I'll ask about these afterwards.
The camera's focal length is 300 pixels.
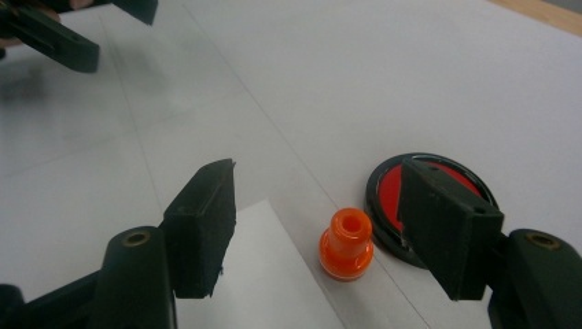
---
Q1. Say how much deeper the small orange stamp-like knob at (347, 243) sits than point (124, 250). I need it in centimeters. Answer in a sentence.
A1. The distance from the camera to the small orange stamp-like knob at (347, 243) exceeds that to point (124, 250) by 6.4 cm.

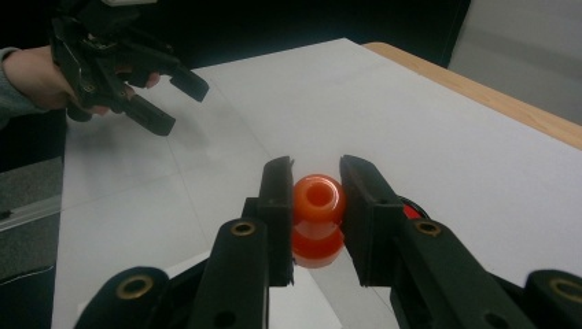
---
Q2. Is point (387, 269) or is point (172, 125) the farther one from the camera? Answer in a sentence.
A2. From the camera's viewpoint, the farther of point (387, 269) and point (172, 125) is point (172, 125).

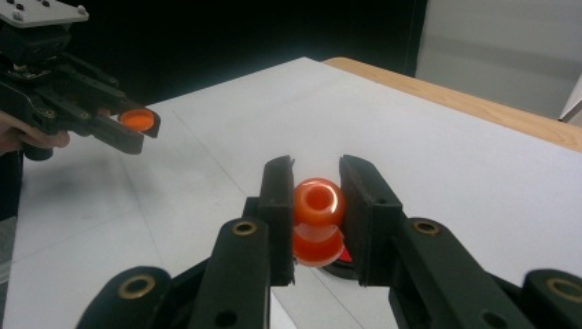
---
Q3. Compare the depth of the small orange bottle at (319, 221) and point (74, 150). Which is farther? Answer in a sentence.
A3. Of the small orange bottle at (319, 221) and point (74, 150), the more remote from the camera is point (74, 150).

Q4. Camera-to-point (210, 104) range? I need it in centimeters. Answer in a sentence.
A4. In this image, the depth of point (210, 104) is roughly 46.9 cm.

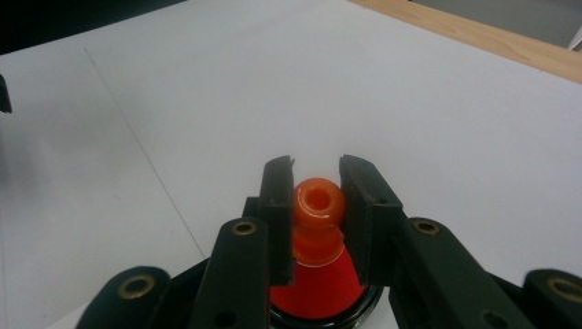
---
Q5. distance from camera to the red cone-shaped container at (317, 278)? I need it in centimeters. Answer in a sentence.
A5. The range from the camera to the red cone-shaped container at (317, 278) is 13.6 cm.

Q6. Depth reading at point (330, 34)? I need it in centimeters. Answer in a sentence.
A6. The camera's distance to point (330, 34) comes out to 31.8 cm.

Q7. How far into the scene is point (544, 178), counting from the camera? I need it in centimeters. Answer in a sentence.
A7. Looking through the camera, point (544, 178) is about 17.7 cm away.

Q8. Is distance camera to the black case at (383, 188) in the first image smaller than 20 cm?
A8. yes

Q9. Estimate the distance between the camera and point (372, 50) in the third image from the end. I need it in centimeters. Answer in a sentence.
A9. The depth at point (372, 50) in the third image from the end is 59.1 cm.

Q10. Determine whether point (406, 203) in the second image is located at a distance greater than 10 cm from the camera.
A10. yes

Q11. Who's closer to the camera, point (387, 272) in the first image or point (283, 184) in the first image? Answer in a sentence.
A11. Looking at point (387, 272) in the first image and point (283, 184) in the first image, the camera sits closer to point (387, 272) in the first image.

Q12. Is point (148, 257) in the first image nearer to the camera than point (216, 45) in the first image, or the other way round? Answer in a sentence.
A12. Comparing how far point (216, 45) in the first image and point (148, 257) in the first image are from the camera, the nearer is point (148, 257) in the first image.

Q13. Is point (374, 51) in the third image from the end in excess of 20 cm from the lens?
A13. yes

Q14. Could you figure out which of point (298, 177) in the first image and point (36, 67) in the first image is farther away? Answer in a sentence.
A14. When point (298, 177) in the first image and point (36, 67) in the first image are compared by camera distance, the farther is point (36, 67) in the first image.

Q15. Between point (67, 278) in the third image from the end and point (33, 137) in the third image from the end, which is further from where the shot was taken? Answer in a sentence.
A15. Depth comparison of point (33, 137) in the third image from the end and point (67, 278) in the third image from the end: the farther is point (33, 137) in the third image from the end.

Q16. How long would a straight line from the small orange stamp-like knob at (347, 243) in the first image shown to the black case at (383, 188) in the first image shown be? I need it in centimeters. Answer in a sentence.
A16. The estimated distance from the black case at (383, 188) in the first image shown to the small orange stamp-like knob at (347, 243) in the first image shown is 5.4 cm.

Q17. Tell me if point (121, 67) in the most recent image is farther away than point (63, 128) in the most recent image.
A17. yes

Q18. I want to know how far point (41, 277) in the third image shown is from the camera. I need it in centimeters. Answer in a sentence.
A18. The picture puts point (41, 277) in the third image shown at a depth of 23.9 cm.

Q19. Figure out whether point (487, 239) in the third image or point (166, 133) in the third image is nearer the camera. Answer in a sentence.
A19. Looking at point (166, 133) in the third image and point (487, 239) in the third image, what sits nearer the lens is point (487, 239) in the third image.

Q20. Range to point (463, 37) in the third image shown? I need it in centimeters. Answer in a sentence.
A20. From the lens, point (463, 37) in the third image shown is about 139.5 cm away.

